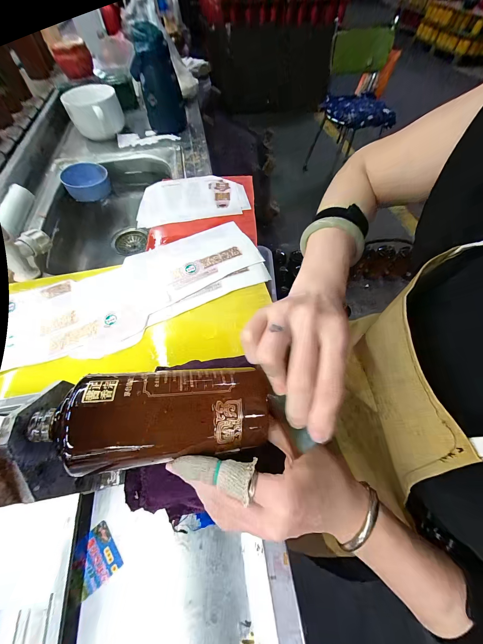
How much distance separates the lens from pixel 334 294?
22.7 cm

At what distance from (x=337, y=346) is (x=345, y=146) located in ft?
8.223

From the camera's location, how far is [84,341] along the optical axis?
1.144 ft

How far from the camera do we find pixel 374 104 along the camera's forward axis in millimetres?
1682

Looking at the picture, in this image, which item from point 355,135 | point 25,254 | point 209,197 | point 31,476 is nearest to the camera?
point 31,476

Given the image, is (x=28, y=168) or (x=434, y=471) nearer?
(x=434, y=471)

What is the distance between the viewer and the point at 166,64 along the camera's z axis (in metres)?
0.612

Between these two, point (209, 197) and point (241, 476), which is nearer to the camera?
point (241, 476)

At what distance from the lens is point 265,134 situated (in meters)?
2.003

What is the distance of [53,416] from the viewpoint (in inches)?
7.60

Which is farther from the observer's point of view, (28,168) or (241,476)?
(28,168)

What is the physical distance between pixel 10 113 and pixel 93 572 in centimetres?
114.0

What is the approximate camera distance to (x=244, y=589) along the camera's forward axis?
223 mm

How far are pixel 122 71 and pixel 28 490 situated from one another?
107.5 cm

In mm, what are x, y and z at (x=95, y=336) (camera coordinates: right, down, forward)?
(-222, 22, 353)

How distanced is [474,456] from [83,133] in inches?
41.00

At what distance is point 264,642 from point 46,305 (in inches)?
19.13

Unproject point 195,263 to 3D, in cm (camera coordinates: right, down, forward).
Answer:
(-8.2, -10.3, 41.0)

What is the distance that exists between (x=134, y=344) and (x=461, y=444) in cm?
36.3

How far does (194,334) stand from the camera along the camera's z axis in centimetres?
35.0

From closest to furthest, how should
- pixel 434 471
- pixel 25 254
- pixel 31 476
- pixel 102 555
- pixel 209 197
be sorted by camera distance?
pixel 434 471 < pixel 31 476 < pixel 102 555 < pixel 25 254 < pixel 209 197

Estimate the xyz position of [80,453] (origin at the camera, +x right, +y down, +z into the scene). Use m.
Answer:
(-0.123, 0.101, 0.178)

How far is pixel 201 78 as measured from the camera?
1.261m
